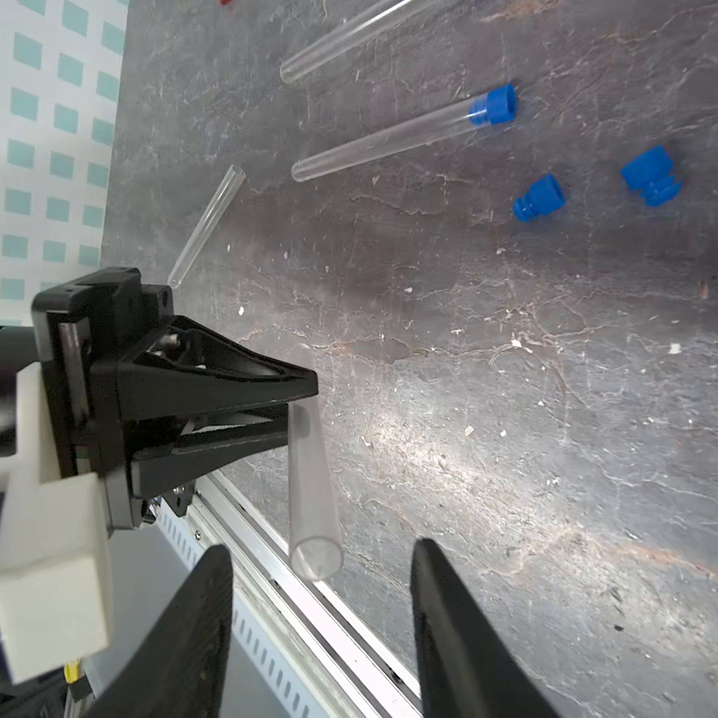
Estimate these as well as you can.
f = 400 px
depth reading for the bare tube near [343, 40] (millimeters): 290
the bare tube near [343, 40] left-right offset (millimeters): right by 17
tool-frame up/down offset to the bare tube near [343, 40] (millimeters): up by 143
